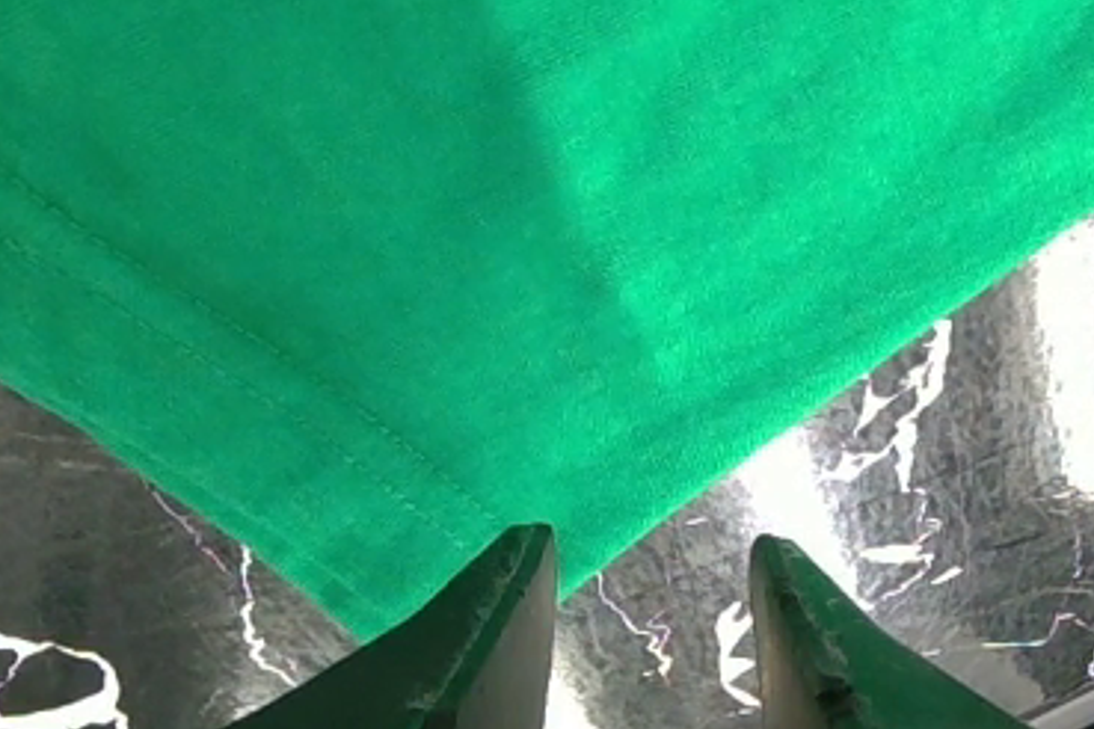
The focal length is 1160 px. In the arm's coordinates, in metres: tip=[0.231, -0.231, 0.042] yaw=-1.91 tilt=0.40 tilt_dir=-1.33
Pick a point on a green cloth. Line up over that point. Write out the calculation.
Green cloth: pixel (434, 108)
Going straight down, the gripper lands at: (592, 434)
Error right in the picture: about -0.017 m
Error up in the picture: about 0.052 m
Picture right, in the arm's axes = (cos(yaw), sin(yaw)) = (cos(-1.91), sin(-1.91)) = (-0.333, -0.943)
Picture up, in the arm's axes = (-sin(yaw), cos(yaw)) = (0.943, -0.333)
Move = error right * picture right + error up * picture up = -0.017 * (-0.333, -0.943) + 0.052 * (0.943, -0.333) = (0.055, -0.001) m
Target = tip + move = (0.231, -0.231) + (0.055, -0.001) = (0.286, -0.232) m
Length of the move = sqrt(0.055^2 + (-0.001)^2) = 0.055 m
Lined up to begin with (within 0.02 m)? 0.055 >= 0.02, so no
